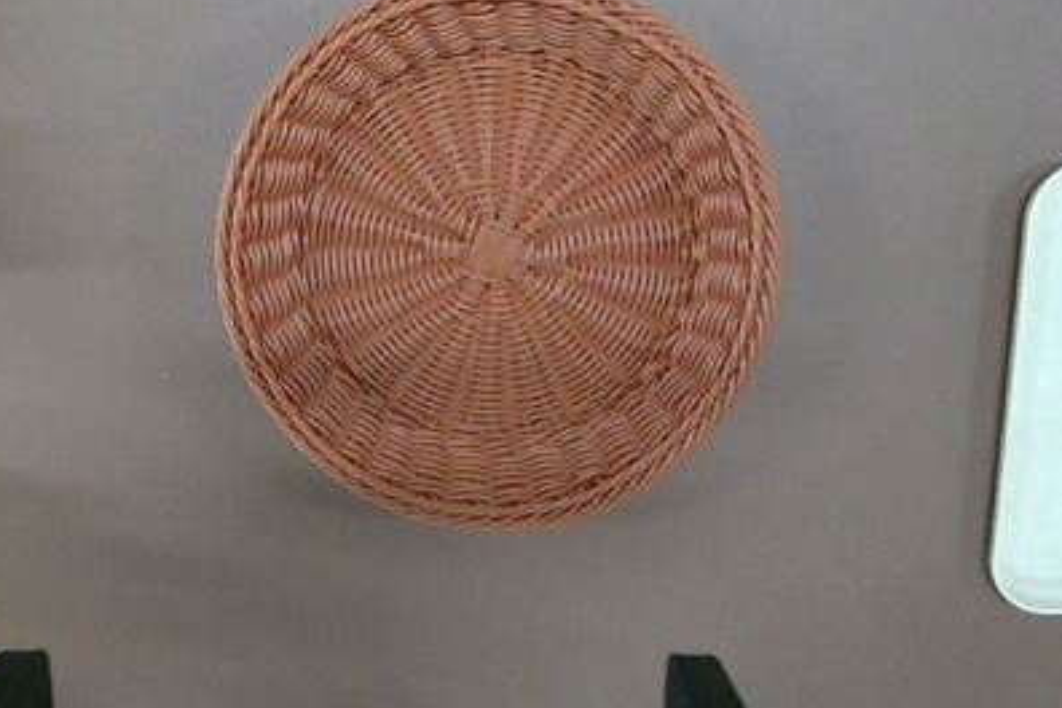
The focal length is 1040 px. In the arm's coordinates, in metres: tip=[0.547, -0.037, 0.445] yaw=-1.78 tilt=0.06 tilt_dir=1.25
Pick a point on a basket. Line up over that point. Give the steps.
Basket: at (500, 226)
Spot straight below the gripper: (464, 307)
Gap right in the picture ≈ 0.020 m
Gap up in the picture ≈ 0.045 m
Picture right, in the arm's axes = (cos(yaw), sin(yaw)) = (cos(-1.78), sin(-1.78)) = (-0.208, -0.978)
Picture up, in the arm's axes = (-sin(yaw), cos(yaw)) = (0.978, -0.208)
Move = gap right × picture right + gap up × picture up = 0.020 × (-0.208, -0.978) + 0.045 × (0.978, -0.208) = (0.040, -0.029) m
Goal = tip + move = (0.547, -0.037) + (0.040, -0.029) = (0.587, -0.066) m
Distance to move = √(0.040² + (-0.029)²) = 0.049 m
Lined up before moving (within 0.02 m)? 0.049 ≥ 0.02, so no
